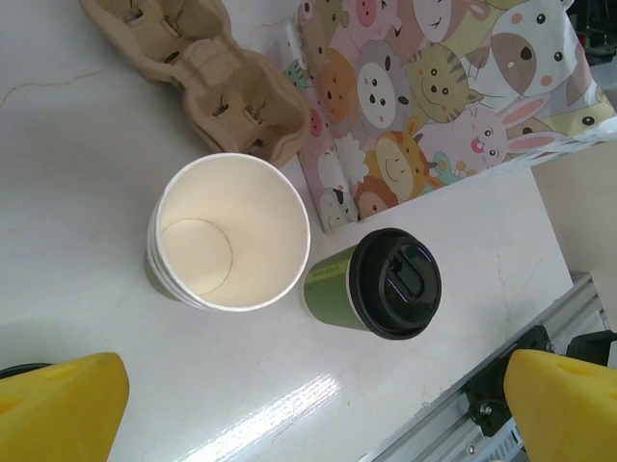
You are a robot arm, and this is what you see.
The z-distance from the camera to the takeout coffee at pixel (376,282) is 274 mm.
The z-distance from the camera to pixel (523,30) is 205 mm.
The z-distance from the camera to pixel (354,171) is 350 mm.
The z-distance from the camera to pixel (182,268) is 291 mm.
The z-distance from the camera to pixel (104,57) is 329 mm.
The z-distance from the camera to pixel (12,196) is 274 mm.
